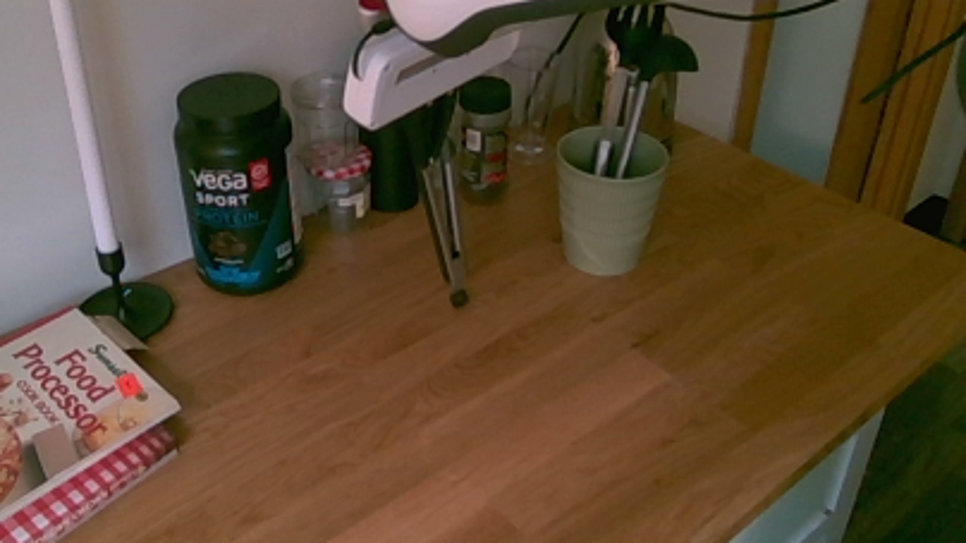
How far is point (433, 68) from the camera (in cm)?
83.4
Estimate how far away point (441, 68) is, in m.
0.841
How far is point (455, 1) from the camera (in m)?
0.626
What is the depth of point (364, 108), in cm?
80.7
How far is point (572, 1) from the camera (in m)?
0.568
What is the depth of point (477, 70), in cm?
88.5
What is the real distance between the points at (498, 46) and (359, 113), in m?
0.161
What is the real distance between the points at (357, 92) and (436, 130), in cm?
12.6
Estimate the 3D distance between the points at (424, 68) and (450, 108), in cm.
8.7
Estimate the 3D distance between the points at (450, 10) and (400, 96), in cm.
19.7
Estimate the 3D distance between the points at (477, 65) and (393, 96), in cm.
10.7
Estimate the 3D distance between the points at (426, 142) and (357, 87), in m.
0.130
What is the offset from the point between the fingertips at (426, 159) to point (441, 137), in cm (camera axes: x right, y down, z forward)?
1.3, -2.1, -2.4
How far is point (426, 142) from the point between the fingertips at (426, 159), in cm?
3.7
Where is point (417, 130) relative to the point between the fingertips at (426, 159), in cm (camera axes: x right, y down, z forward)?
-1.0, -2.7, -3.2
